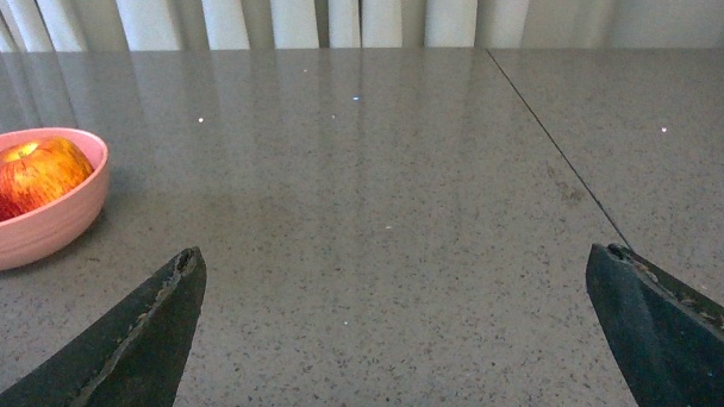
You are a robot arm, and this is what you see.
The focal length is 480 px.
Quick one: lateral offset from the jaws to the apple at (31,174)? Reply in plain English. The lateral shift required before the jaws line up with the apple at (31,174) is 0.212 meters to the left.
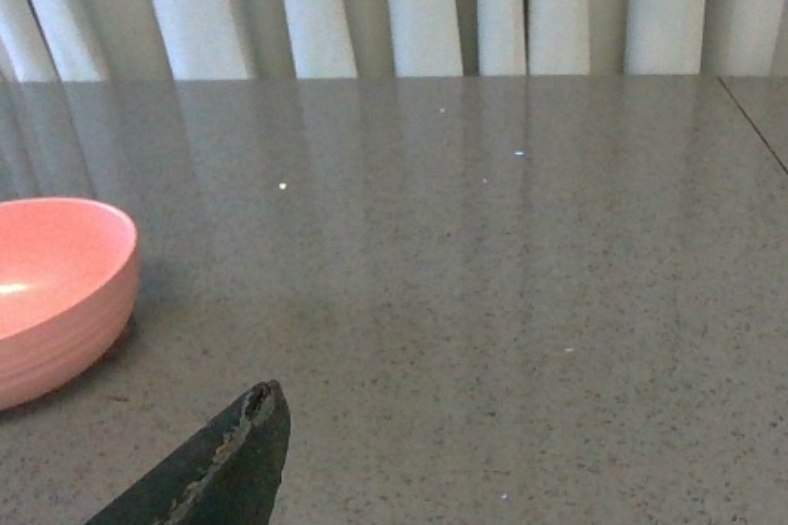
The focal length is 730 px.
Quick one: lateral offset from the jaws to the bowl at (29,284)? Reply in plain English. The lateral shift required before the jaws line up with the bowl at (29,284) is 0.259 meters to the left.
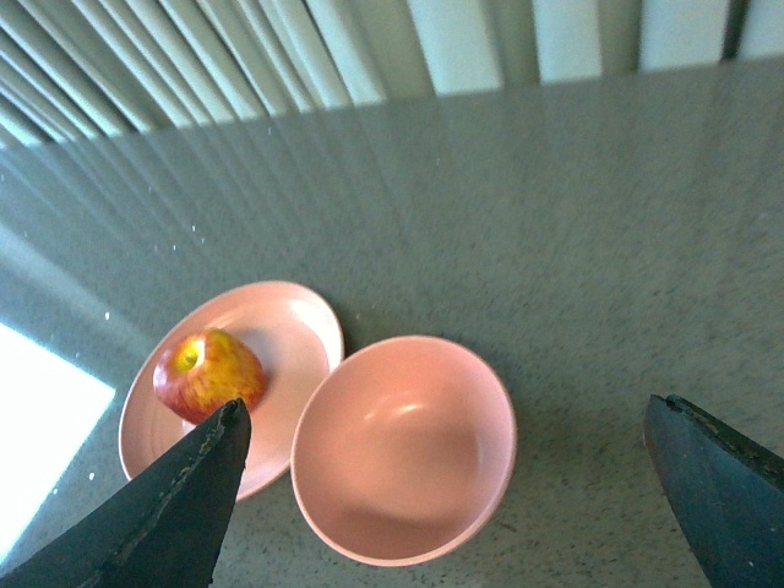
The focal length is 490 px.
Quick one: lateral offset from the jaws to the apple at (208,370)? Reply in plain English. The lateral shift required before the jaws line up with the apple at (208,370) is 0.147 meters to the left.
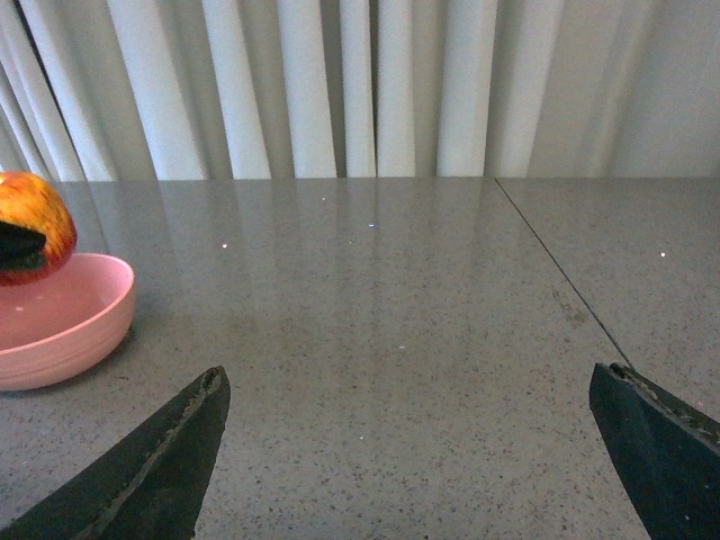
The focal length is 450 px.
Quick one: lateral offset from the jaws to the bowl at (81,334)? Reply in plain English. The lateral shift required before the jaws line up with the bowl at (81,334) is 0.192 meters to the left.
